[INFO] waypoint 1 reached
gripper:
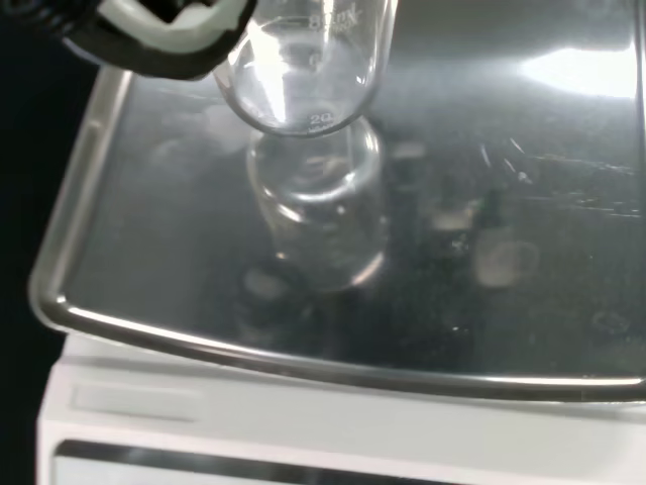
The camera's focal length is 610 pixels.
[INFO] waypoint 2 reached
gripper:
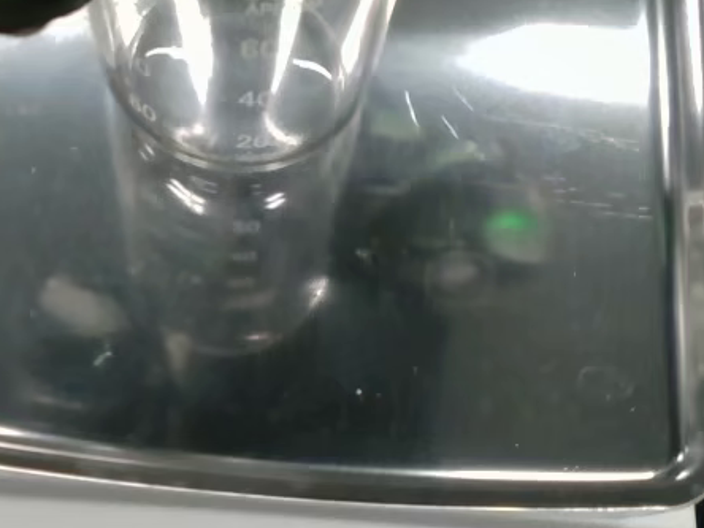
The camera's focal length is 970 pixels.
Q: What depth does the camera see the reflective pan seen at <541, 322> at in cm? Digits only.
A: 17.2
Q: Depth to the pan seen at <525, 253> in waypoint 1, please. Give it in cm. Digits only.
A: 18.5
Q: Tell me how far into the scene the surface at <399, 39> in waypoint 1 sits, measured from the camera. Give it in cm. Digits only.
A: 21.4
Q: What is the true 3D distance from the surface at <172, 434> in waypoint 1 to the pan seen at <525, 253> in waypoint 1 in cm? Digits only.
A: 11.9
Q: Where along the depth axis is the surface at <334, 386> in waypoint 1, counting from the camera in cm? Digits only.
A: 18.8
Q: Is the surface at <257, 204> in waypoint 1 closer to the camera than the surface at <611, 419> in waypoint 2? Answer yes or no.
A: no
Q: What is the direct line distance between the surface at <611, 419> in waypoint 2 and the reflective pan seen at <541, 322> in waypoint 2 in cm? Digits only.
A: 2.0
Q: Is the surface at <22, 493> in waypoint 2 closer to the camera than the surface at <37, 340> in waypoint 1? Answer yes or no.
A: yes
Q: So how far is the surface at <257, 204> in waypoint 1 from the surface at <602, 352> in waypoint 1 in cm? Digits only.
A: 10.9
